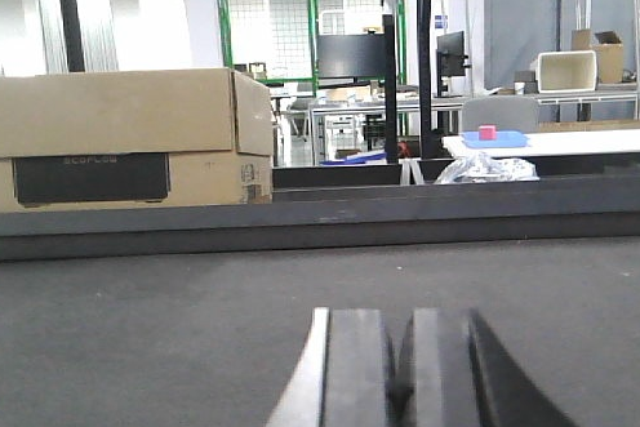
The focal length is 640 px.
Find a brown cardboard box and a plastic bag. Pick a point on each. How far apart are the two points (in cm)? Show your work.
Brown cardboard box: pixel (185, 136), depth: about 103.9 cm
Plastic bag: pixel (478, 168), depth: about 166.4 cm
Gap in the image plane: about 55.8 cm
Depth gap = 166.4 - 103.9 = 62.5 cm
Total distance = sqrt(gap in the image plane^2 + depth gap^2) = sqrt(55.8^2 + 62.5^2) = 83.8 cm
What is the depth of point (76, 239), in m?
1.032
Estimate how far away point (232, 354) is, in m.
0.651
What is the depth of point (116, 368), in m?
0.634
